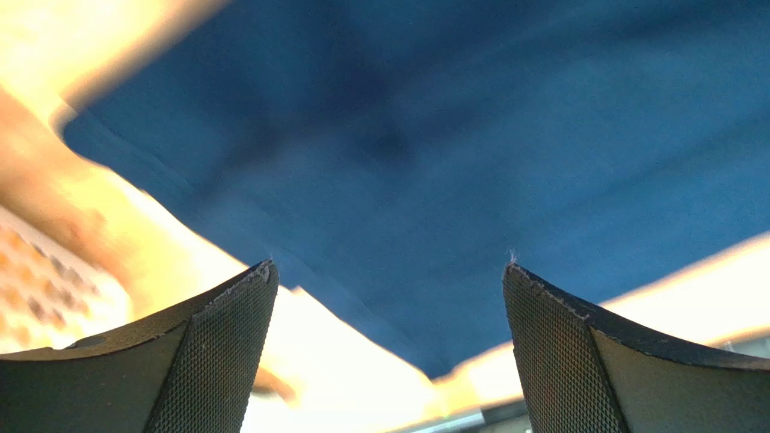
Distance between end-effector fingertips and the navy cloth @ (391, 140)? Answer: Approximately 2.9in.
